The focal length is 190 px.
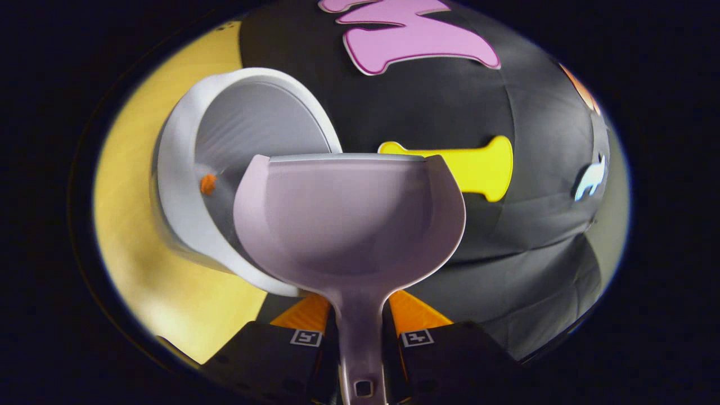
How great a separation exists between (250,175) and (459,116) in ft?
1.285

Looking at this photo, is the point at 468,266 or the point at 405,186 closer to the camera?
the point at 405,186

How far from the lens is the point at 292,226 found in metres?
0.157

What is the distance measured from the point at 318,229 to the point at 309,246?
0.018 meters

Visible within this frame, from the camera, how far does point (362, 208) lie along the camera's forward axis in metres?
0.165

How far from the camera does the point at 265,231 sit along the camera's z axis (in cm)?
14.9

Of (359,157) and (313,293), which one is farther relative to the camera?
(359,157)

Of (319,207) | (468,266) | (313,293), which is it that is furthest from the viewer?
(468,266)

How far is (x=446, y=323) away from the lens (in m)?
0.070

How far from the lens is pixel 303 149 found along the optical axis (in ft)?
0.674

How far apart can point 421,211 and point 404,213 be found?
18mm

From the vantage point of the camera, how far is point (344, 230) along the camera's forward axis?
157mm

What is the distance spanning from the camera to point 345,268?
145 mm

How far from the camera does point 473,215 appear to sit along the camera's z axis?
0.433 meters

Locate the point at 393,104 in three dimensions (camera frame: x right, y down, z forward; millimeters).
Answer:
(67, -241, 313)

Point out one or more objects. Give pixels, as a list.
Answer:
- orange scrap [208,183]

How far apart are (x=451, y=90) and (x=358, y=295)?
41.9 centimetres

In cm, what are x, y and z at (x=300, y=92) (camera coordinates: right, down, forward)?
(-6.4, -13.5, 14.4)
